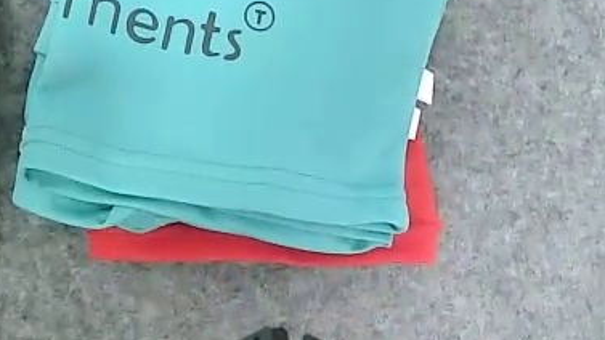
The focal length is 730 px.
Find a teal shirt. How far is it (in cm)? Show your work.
Position in the image: (243, 58)
Edges: (43, 22), (428, 62)
Size in pixels = √((428 − 43)² + (62 − 22)²) = 387 px
Physical size ≈ 14.4 cm
Distance = focal length × physical size ÷ size in pixels = 730 × 14.4 ÷ 387 = 27.2 cm
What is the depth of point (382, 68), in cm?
28.5
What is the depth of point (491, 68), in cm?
35.3
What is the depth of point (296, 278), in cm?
32.0
